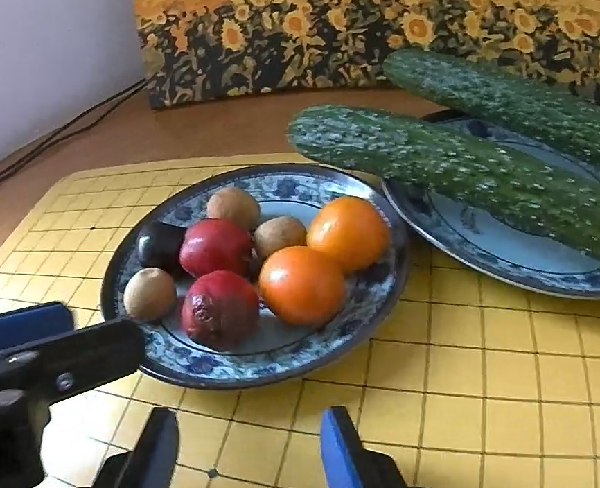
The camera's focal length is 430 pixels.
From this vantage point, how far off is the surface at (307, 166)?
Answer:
roughly 24.4cm
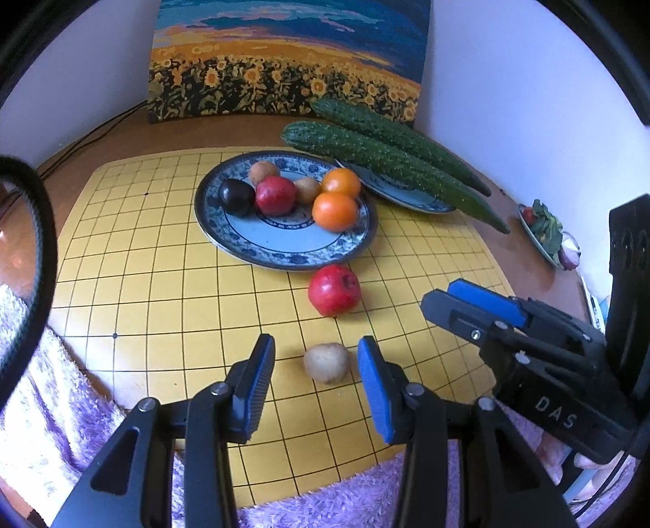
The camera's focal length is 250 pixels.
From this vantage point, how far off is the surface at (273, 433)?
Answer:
roughly 10.9cm
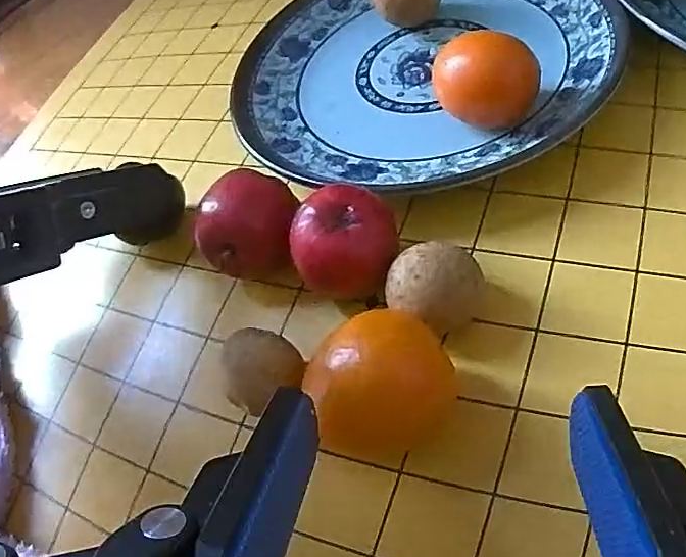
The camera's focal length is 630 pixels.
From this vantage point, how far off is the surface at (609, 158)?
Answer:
roughly 17.8cm
